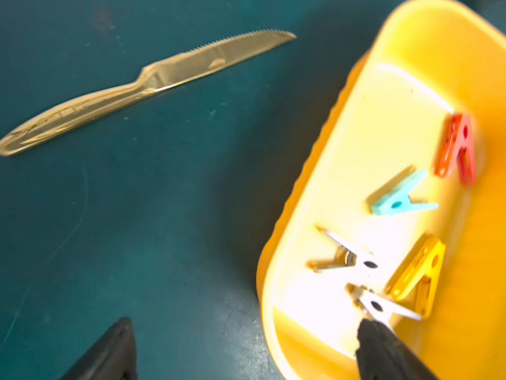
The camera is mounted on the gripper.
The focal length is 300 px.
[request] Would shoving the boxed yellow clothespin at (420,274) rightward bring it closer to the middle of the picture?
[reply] no
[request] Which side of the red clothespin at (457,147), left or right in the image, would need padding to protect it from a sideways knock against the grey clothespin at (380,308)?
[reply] left
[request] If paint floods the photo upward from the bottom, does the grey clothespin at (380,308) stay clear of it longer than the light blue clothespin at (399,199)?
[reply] no
